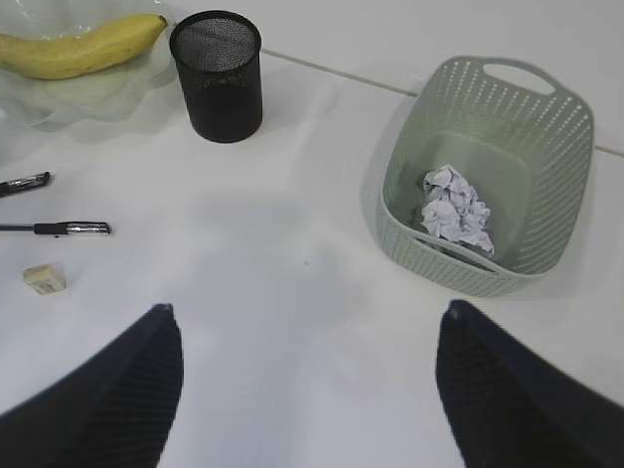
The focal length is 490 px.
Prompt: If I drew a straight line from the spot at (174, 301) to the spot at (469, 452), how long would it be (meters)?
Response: Approx. 0.370 meters.

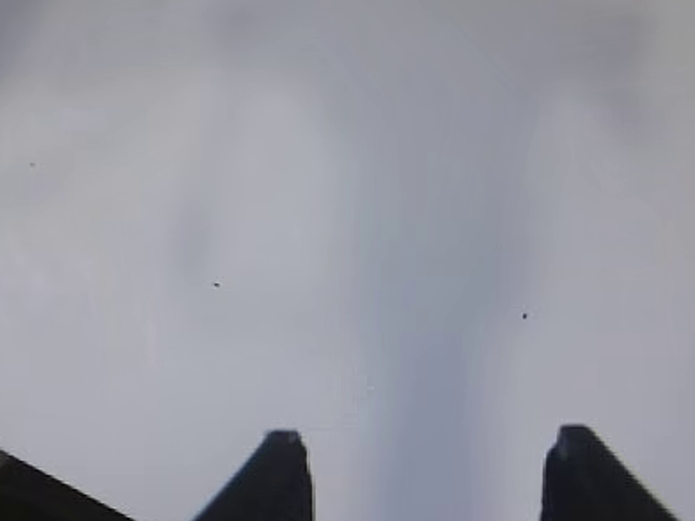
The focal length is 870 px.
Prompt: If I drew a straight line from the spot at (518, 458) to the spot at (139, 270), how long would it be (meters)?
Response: Approx. 0.177 meters.

